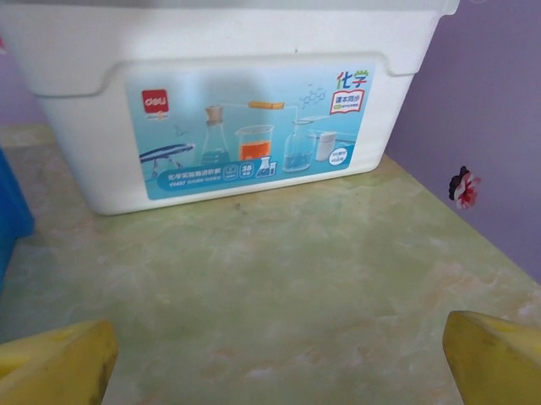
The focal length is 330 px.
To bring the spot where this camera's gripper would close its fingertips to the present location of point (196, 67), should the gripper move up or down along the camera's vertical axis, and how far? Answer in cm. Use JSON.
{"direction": "up", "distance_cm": 12.2}

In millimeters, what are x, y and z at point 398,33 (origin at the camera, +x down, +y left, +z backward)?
(-125, -93, -240)

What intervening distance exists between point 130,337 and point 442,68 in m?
0.395

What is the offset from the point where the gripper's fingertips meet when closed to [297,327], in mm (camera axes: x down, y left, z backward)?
(38, -13, -102)

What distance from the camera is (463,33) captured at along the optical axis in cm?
33.4

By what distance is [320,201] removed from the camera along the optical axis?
0.978 feet

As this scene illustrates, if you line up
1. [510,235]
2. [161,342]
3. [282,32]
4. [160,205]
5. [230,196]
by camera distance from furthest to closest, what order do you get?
[510,235] > [230,196] > [160,205] > [282,32] > [161,342]

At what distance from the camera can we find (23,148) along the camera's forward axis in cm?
34.5

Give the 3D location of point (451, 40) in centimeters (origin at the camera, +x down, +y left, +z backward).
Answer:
(-17.4, -19.1, -34.7)

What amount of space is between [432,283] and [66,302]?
239 mm

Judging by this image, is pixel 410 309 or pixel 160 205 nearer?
pixel 410 309

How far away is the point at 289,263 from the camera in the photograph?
9.29 inches

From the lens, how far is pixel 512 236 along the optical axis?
31.6 centimetres

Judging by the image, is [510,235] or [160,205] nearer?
[160,205]

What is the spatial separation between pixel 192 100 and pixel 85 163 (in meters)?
0.086

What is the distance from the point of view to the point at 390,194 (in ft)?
1.026

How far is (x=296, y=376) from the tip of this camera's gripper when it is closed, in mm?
97

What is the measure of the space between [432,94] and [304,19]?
24.1 cm

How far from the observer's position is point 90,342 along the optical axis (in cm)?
8.3

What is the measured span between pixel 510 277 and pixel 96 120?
30.5cm

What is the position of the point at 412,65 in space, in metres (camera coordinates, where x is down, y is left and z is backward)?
(-0.112, -0.114, -0.265)

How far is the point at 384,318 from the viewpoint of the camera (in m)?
0.203

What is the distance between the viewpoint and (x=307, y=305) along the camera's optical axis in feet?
0.685

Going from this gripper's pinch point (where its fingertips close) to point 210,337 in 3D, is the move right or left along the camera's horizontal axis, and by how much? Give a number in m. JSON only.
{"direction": "left", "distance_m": 0.037}

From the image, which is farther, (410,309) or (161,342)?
(410,309)

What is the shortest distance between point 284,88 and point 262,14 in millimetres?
53

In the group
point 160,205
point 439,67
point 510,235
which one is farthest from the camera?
point 439,67
